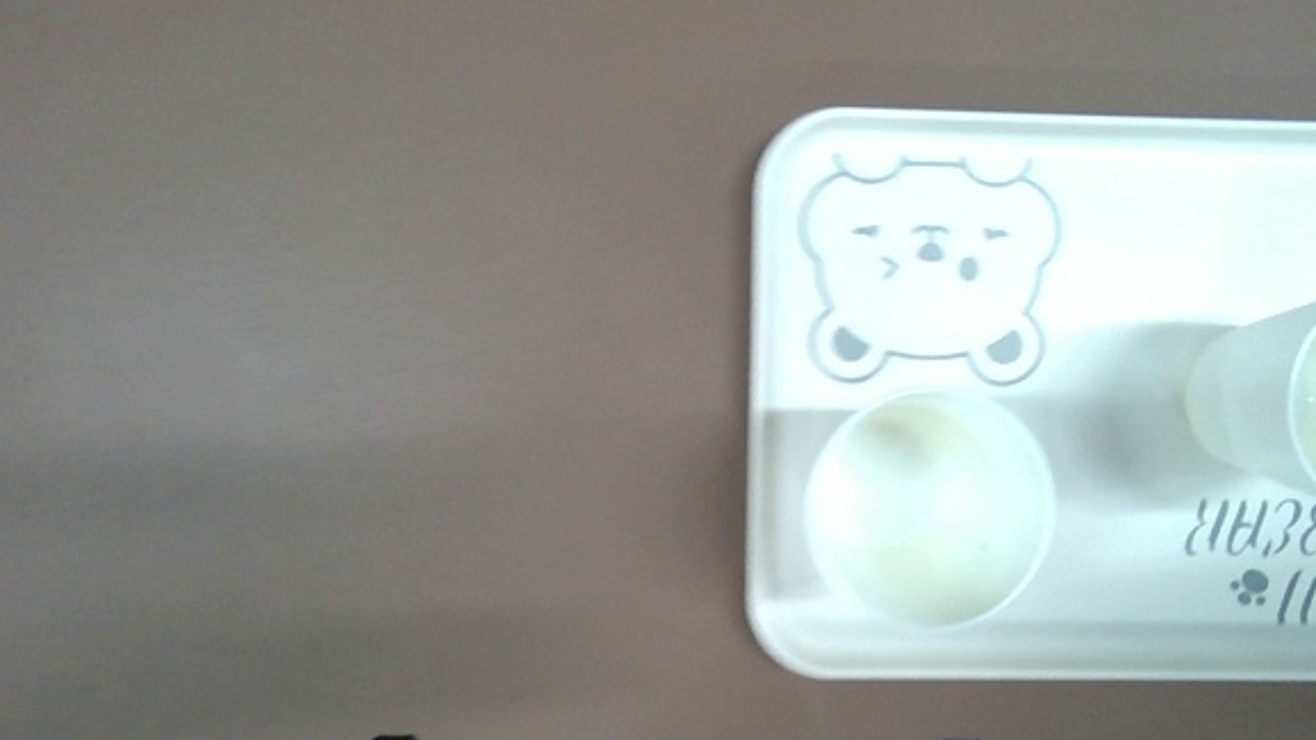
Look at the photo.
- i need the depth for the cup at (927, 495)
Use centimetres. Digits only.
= 35.6
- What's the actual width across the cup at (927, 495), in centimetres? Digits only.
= 9.6
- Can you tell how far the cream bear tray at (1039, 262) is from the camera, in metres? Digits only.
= 0.351
